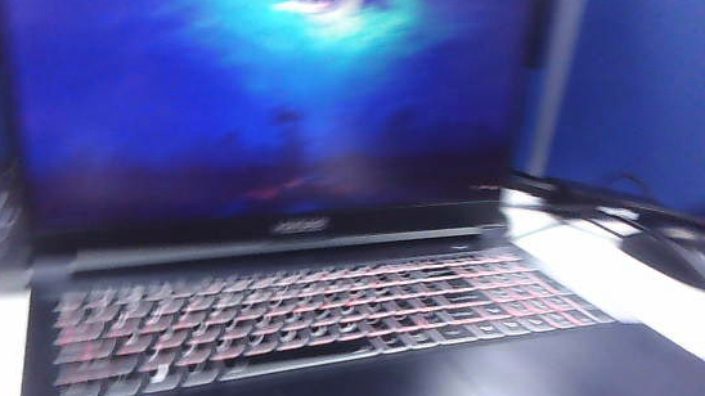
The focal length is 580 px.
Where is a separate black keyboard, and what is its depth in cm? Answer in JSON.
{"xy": [160, 337], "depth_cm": 31.9}
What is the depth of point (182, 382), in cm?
28.4
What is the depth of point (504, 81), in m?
0.440
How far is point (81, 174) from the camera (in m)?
0.360
